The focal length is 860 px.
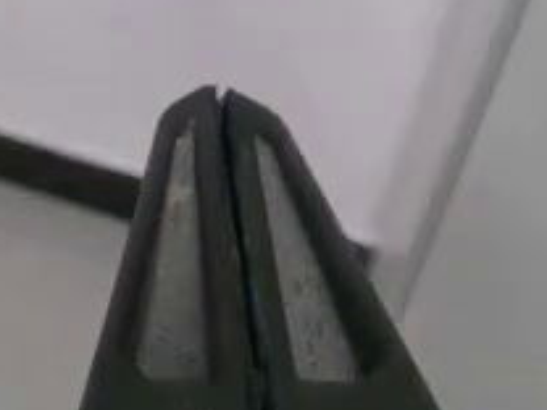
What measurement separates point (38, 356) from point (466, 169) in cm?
42.0

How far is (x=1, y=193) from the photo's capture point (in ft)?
2.736

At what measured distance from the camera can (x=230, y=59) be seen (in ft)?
2.415

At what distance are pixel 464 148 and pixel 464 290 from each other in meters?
0.110

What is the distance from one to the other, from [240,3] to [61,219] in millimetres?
284

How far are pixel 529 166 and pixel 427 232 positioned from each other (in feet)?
0.238

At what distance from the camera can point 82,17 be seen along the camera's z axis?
28.95 inches

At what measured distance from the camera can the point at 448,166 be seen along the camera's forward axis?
0.490m

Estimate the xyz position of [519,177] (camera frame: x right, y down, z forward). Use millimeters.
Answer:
(131, -16, 488)

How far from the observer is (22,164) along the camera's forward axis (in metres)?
0.836

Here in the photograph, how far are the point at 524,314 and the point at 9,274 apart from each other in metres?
0.457

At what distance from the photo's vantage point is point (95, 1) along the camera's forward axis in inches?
28.47

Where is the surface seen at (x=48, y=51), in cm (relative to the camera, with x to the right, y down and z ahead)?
(-20.9, -14.3, 76.3)

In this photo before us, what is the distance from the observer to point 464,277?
1.786ft

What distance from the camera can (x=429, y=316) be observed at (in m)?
0.571

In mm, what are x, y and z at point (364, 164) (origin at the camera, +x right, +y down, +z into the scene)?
(77, -38, 781)

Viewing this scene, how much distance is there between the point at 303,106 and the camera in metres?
0.753
